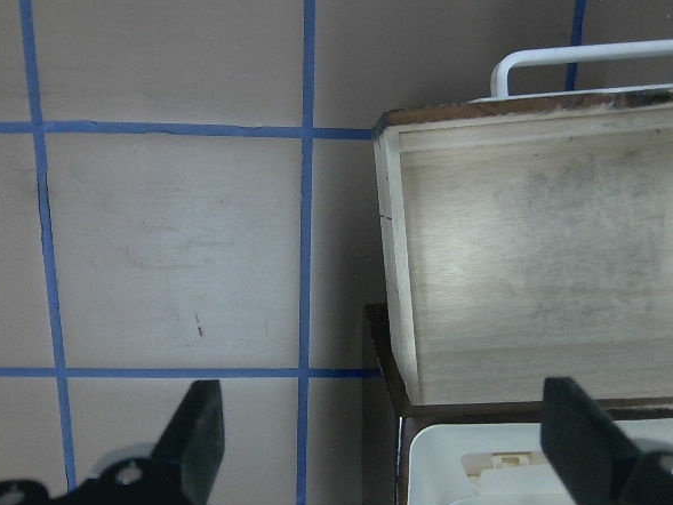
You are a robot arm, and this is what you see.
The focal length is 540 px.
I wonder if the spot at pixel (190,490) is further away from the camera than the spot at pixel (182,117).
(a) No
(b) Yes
a
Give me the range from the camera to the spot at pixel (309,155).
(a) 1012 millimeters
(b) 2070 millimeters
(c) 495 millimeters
c
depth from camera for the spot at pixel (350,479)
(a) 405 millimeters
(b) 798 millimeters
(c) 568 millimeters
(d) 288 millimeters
c
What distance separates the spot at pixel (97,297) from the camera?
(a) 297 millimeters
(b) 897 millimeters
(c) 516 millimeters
c
